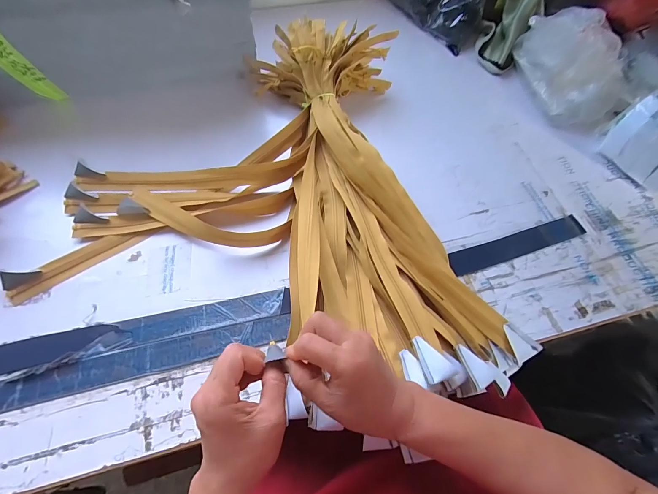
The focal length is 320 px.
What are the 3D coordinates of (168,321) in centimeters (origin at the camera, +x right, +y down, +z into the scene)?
(-21.9, 10.2, 44.2)

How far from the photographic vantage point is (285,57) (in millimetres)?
645

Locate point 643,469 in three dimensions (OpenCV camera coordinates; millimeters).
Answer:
(578, 408, 595)

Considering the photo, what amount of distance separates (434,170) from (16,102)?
0.79 m

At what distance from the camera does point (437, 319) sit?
385 millimetres

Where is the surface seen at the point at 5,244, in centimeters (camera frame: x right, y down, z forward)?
(-48.5, -0.3, 48.5)

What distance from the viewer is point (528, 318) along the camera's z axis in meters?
0.46

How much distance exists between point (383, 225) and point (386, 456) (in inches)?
11.96

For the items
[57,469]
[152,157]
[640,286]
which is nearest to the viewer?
[57,469]

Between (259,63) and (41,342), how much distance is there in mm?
587

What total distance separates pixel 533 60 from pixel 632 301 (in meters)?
0.49

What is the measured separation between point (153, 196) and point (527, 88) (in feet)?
2.46

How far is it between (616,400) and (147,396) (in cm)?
85.1

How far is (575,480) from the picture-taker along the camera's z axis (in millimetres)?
268

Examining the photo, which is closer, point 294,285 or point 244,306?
point 294,285

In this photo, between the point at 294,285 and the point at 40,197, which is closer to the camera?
the point at 294,285

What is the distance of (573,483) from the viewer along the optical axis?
26.6cm

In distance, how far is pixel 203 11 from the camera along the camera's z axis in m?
0.53

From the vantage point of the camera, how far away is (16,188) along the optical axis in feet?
1.71

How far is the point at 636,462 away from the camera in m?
0.60

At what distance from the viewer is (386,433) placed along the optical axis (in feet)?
0.95

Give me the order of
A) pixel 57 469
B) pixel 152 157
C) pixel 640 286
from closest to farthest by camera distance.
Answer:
pixel 57 469 → pixel 640 286 → pixel 152 157

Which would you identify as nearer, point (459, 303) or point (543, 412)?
point (459, 303)
